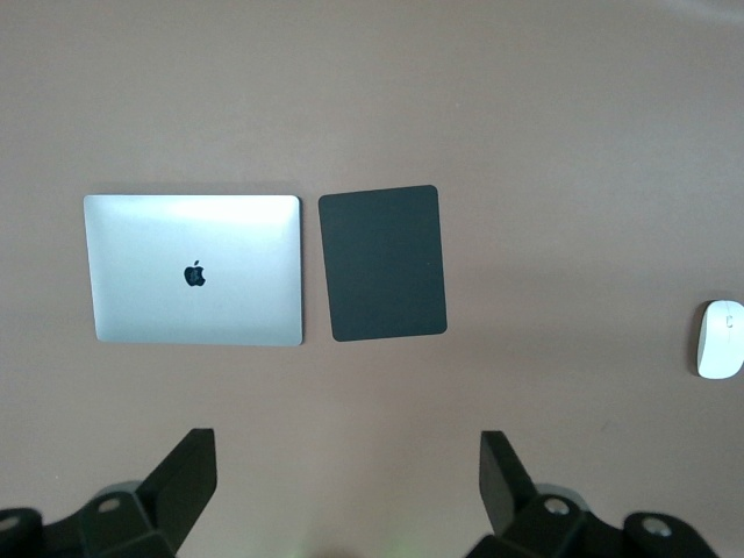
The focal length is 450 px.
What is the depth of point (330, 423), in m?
0.67
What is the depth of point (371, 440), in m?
0.68
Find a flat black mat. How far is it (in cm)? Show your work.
Location: (384, 264)
Opposite edges: (377, 189), (390, 337)
Span in the image = √((390 - 377)² + (337 - 189)²) = 149 px
Physical span ≈ 20.9 cm
Distance from the camera = focal length · physical span / span in the image = 450 · 20.9 / 149 = 63.1 cm
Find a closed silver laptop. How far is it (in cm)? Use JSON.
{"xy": [195, 271], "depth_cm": 63.5}
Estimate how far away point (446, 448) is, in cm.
67.4
